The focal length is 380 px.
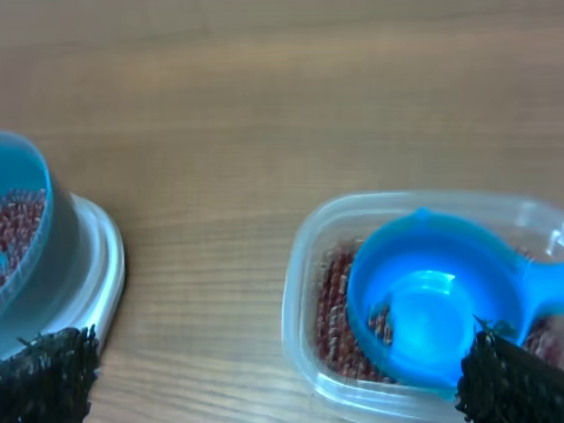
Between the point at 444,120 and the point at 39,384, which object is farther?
the point at 444,120

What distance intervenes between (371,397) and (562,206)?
0.214 metres

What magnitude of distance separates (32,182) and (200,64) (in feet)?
0.755

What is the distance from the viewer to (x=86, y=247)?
0.906 ft

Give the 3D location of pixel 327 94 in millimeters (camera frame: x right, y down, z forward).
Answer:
(45, -117, 380)

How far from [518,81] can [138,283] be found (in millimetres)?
382

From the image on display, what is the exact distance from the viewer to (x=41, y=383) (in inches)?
2.92

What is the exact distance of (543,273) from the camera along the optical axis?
0.181 m

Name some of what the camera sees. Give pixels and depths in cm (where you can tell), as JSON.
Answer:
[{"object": "clear plastic tub", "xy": [306, 276]}, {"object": "blue scoop", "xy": [429, 308], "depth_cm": 21.8}]

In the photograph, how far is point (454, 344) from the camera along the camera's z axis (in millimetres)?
204

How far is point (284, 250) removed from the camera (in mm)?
299

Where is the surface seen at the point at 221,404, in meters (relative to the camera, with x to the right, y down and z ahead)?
(-0.040, 0.127, 0.250)

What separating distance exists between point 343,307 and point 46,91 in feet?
1.490

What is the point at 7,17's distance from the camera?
0.496 metres

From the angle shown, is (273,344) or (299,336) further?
(273,344)

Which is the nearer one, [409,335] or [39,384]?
[39,384]

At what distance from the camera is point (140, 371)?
269mm

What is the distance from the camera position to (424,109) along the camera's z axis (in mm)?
350
